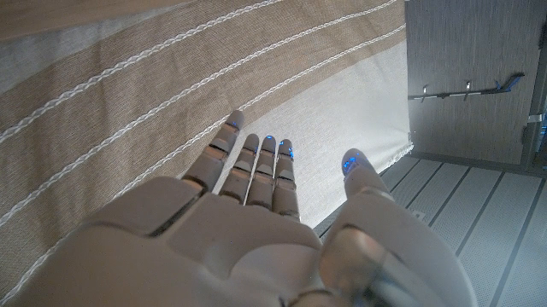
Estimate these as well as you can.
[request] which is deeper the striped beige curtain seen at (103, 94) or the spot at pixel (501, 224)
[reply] the spot at pixel (501, 224)
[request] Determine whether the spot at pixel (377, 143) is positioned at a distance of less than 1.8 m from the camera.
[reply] yes
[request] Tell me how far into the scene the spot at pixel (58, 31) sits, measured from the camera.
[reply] about 0.374 m
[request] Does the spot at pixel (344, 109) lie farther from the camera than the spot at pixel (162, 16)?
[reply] yes
